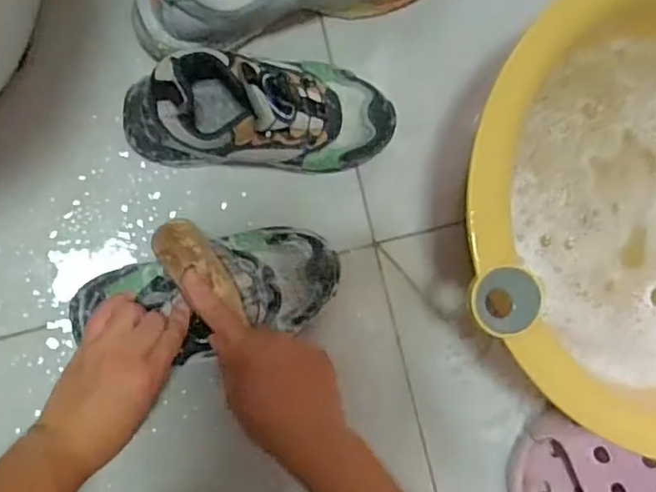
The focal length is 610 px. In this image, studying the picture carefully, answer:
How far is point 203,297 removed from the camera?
44.1 centimetres

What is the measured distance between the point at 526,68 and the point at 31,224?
0.40 m

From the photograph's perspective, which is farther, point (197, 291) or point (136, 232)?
point (136, 232)

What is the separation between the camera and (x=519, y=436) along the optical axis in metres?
0.58

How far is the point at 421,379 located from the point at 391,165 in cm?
19.3

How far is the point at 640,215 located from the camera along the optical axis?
1.857ft

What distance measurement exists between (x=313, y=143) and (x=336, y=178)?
6.1 cm

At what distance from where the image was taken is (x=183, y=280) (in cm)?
44.9

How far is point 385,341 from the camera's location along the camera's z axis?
55.5 cm

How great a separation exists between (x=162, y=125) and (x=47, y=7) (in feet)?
0.51

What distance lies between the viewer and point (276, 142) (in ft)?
1.59

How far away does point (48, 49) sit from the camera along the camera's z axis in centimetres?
48.9

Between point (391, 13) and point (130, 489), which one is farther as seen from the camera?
point (391, 13)

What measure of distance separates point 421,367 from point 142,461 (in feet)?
0.85

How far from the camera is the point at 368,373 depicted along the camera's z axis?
1.799 ft

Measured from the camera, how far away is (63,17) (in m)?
0.49

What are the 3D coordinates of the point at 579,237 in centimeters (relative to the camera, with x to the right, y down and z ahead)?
(19.8, -0.5, 54.5)

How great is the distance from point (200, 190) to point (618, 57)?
36.2cm

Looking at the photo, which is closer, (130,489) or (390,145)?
(130,489)

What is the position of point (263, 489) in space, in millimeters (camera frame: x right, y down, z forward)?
(-57, 211, 520)

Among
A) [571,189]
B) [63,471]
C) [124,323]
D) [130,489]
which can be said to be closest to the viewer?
[63,471]

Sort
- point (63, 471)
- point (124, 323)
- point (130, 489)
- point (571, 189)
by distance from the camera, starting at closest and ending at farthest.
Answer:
point (63, 471) → point (124, 323) → point (130, 489) → point (571, 189)

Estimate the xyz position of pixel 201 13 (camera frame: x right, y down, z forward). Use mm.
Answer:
(-94, -168, 446)
